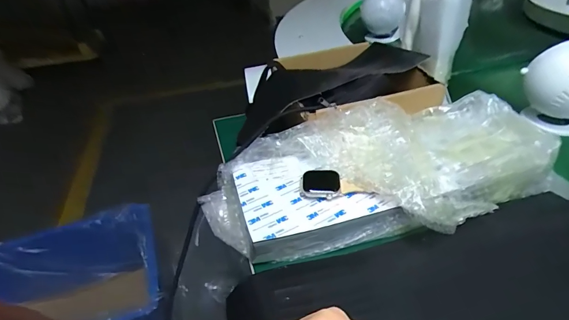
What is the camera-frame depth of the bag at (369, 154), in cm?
38.4
